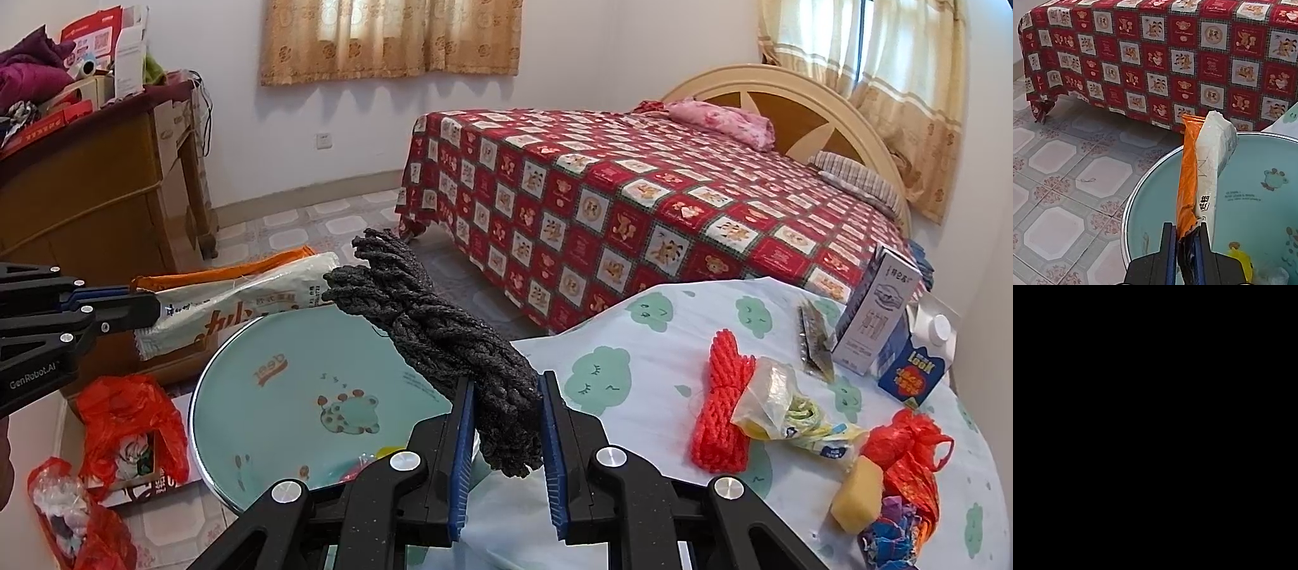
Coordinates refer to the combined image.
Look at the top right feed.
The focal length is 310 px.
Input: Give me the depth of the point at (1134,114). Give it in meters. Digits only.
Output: 1.163
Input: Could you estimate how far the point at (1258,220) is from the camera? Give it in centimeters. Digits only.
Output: 37.3
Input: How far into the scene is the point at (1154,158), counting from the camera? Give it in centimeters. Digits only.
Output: 122.3
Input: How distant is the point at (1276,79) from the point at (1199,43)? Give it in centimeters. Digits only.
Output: 23.7
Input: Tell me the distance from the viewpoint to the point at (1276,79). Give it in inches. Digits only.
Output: 30.3
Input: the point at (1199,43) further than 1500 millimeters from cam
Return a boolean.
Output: False
